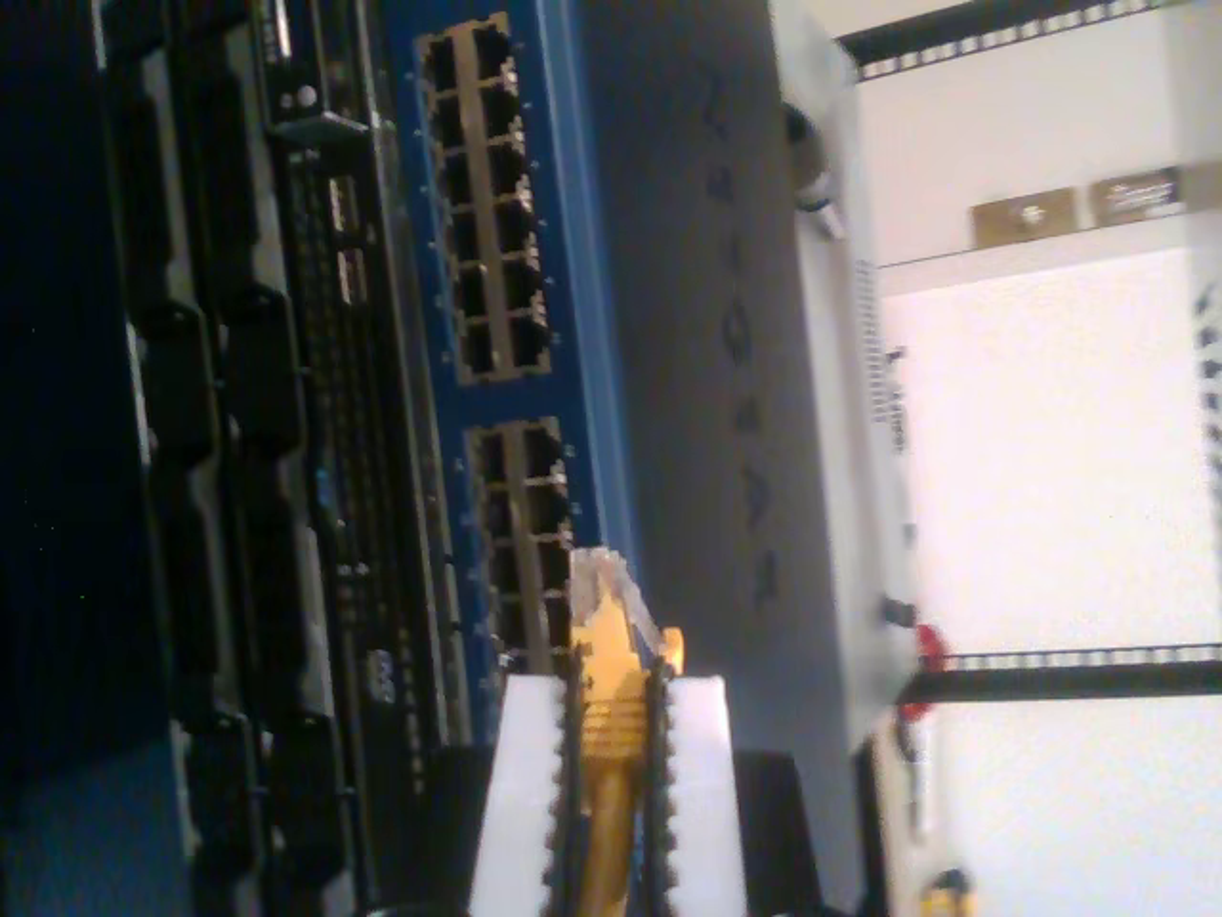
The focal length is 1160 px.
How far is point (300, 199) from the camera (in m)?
0.289
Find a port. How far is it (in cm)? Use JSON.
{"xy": [340, 186], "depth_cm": 28.5}
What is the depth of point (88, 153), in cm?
31.3
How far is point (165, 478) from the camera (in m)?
0.311
